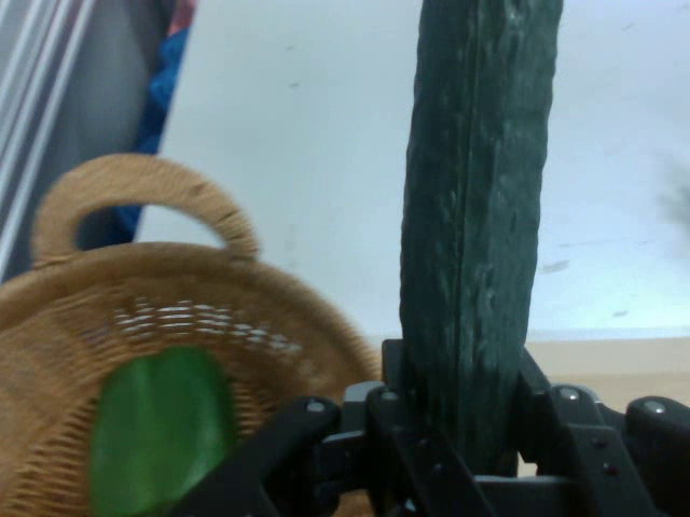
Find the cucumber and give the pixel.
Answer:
(480,226)

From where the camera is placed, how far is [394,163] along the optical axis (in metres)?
0.479

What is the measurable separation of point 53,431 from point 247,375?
4.30 inches

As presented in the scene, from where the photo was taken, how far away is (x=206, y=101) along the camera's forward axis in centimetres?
53.8

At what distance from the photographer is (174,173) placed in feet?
0.960

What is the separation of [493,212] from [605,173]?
1.122ft

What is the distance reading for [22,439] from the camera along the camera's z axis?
349 mm

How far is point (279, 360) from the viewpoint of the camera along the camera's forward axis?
0.340m

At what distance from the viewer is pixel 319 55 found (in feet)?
1.791

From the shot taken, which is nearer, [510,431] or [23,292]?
[510,431]

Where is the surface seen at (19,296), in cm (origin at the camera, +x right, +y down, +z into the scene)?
(-15.8, 1.9, 31.9)

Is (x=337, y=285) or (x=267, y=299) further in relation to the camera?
(x=337, y=285)

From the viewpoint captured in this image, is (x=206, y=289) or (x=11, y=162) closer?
(x=206, y=289)

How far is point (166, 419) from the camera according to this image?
0.297 metres

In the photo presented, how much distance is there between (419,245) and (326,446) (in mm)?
47

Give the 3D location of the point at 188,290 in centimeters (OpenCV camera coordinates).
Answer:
(-8.2, 1.7, 33.8)

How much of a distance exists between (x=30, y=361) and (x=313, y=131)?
264 millimetres

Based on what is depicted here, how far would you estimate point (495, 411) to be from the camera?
146mm
